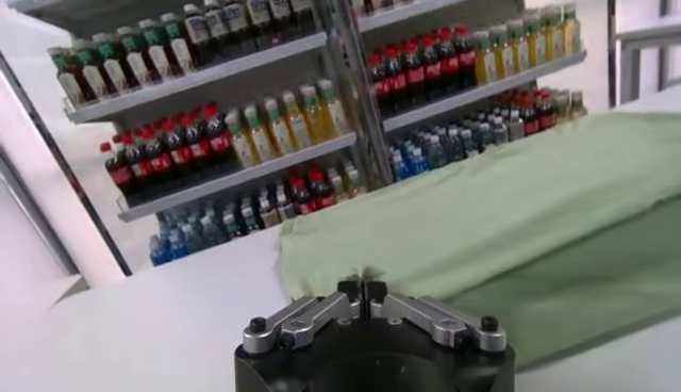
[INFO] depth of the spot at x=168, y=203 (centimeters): 119.6
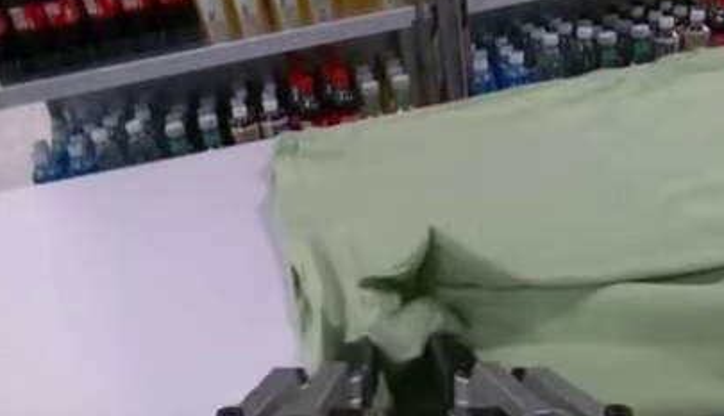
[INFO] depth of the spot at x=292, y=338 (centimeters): 27.7
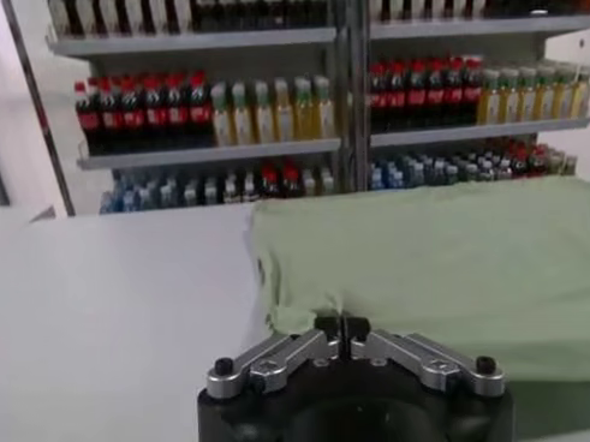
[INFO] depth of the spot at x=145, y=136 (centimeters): 133.9
